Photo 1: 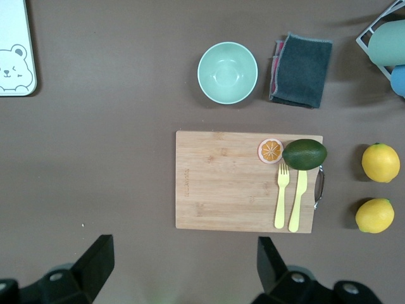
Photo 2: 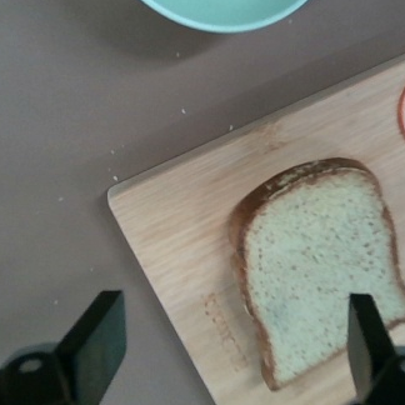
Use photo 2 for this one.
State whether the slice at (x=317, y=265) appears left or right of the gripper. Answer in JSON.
{"answer": "right"}
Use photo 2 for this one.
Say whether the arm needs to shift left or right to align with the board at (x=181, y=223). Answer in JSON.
{"answer": "left"}
